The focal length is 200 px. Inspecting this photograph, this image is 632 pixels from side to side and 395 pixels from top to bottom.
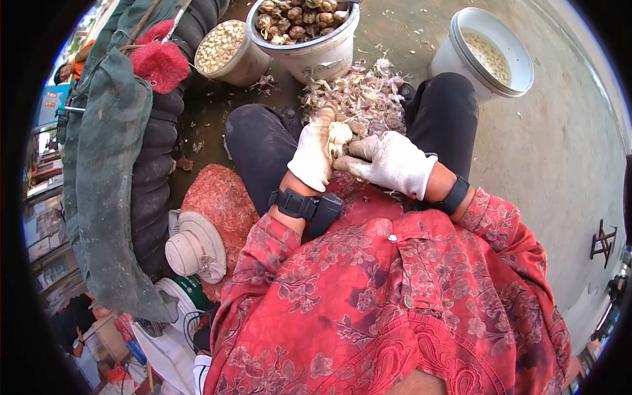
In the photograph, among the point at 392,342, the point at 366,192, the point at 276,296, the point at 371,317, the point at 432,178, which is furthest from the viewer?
the point at 366,192

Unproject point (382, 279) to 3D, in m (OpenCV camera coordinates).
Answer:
(0.052, 0.080, 0.191)

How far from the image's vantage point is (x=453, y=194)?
9.11 inches

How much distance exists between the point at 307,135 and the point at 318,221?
0.129 m

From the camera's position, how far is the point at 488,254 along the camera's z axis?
0.204 meters

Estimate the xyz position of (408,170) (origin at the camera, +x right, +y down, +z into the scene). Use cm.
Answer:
(10.1, -3.9, 25.0)

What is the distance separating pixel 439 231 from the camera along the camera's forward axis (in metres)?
0.213

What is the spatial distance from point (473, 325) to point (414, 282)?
74 mm

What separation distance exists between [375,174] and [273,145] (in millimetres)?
204

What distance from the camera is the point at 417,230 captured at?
22.5 cm

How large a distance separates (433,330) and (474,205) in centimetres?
17.4

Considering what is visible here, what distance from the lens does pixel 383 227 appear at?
24.0 centimetres

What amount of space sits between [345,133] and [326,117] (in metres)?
0.037

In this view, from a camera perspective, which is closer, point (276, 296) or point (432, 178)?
point (276, 296)

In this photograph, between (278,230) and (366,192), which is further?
(366,192)

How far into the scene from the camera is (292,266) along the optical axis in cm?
23.8

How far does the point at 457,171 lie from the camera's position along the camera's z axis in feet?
1.021

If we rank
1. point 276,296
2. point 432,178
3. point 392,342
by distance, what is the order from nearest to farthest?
point 392,342 < point 276,296 < point 432,178

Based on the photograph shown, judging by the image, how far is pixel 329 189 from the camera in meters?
0.396

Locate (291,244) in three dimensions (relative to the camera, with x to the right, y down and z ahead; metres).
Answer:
(-0.060, 0.064, 0.290)

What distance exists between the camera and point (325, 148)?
0.916 ft

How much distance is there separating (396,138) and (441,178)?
0.083 metres
